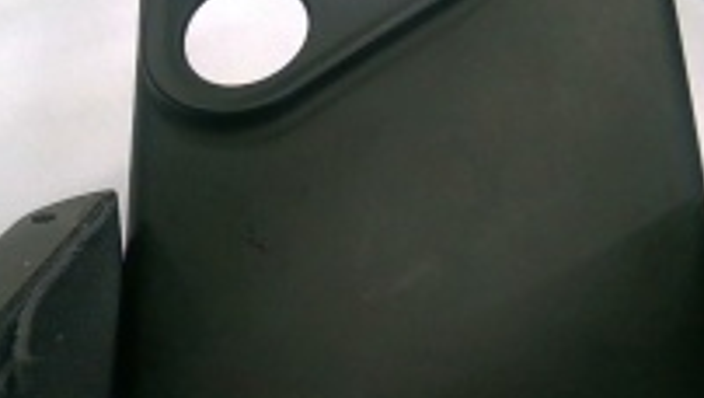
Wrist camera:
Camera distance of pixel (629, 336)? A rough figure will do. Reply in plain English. Its depth is about 0.09 metres.
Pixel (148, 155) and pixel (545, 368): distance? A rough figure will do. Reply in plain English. Around 0.06 metres.
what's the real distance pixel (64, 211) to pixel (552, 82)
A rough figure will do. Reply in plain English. About 0.06 metres.
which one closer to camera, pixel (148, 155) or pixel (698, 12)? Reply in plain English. Going with pixel (148, 155).
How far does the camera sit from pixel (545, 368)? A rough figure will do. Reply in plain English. That's 0.09 metres.
